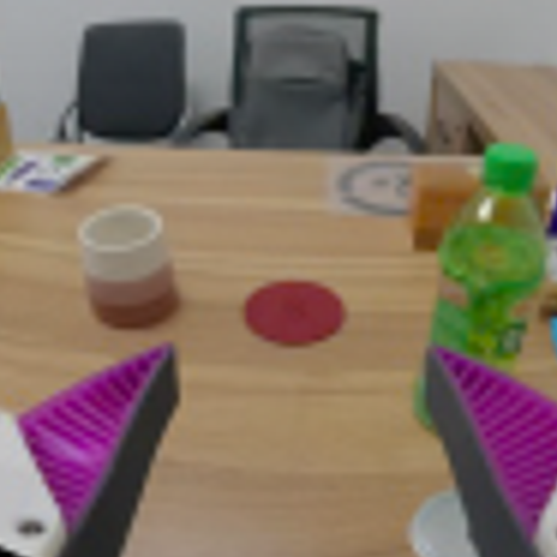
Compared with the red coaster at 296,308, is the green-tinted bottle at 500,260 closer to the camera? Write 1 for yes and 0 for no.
1

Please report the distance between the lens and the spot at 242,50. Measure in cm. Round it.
136 centimetres

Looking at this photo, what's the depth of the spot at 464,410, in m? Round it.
0.11 metres

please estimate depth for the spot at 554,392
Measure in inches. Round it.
14 inches

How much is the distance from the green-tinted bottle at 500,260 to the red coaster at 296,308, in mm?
240 millimetres

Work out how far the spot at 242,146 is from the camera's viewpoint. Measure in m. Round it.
1.31 metres

